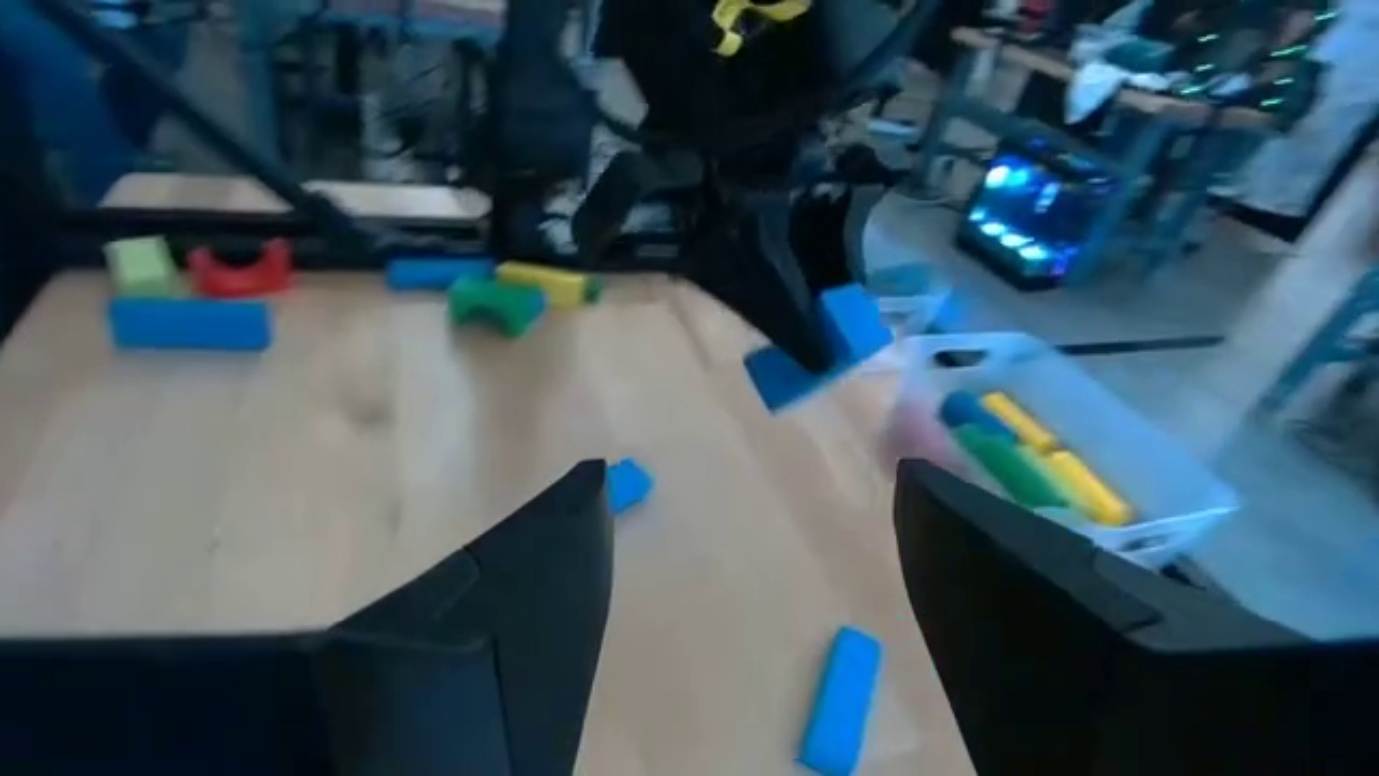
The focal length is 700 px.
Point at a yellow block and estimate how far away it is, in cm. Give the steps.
Pixel: (572, 289)
Opposite edges: (499, 277), (599, 294)
Size in the image = sqrt((599 - 499)^2 + (294 - 277)^2) = 101 px
Actual size: about 8.9 cm
Distance from the camera = focal length * actual size / size in the image = 700 * 8.9 / 101 = 61.7 cm
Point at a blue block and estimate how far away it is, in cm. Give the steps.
Pixel: (850, 712)
Opposite edges: (818, 695), (870, 710)
Size in the image = sqrt((870 - 818)^2 + (710 - 695)^2) = 54 px
Actual size: about 2.7 cm
Distance from the camera = focal length * actual size / size in the image = 700 * 2.7 / 54 = 35.0 cm
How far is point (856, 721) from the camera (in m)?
0.337
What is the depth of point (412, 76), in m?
2.762
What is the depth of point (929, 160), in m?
3.954
